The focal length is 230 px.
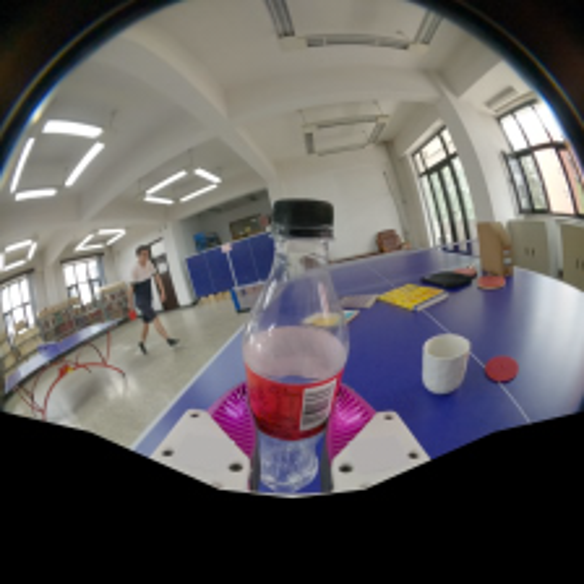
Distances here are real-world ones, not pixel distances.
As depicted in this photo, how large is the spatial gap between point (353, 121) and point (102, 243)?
9.23m

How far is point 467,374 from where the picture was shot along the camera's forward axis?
1.076 ft

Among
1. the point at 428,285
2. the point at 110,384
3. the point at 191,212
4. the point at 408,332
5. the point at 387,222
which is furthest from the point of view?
the point at 191,212

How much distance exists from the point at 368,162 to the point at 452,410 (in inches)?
278.72

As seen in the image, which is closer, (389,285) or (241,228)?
(389,285)

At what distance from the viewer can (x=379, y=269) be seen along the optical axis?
1627mm

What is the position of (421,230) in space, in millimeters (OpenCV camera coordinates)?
(3695, -1738, 5643)

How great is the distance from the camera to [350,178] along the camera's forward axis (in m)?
5.92

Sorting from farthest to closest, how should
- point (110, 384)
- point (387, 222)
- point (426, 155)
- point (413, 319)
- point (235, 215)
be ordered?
point (235, 215) → point (387, 222) → point (426, 155) → point (110, 384) → point (413, 319)

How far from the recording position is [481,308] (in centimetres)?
55.2

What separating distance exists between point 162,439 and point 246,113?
3.44m

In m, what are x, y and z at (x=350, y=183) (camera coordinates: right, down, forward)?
(1.689, -3.117, 5.957)

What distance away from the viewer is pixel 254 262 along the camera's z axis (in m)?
6.60

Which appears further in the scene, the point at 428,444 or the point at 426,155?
the point at 426,155

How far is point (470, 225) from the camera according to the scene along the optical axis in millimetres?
3378

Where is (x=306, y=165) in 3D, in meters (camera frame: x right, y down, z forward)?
(0.408, -3.684, 5.968)

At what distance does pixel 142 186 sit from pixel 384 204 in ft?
22.07

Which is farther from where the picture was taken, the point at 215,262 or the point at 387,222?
the point at 215,262

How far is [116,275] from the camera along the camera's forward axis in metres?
7.63

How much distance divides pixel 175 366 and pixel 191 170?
3741mm

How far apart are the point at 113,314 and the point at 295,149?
333.69 inches

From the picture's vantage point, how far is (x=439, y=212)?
4.61 meters

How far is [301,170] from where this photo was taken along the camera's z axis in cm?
603.0
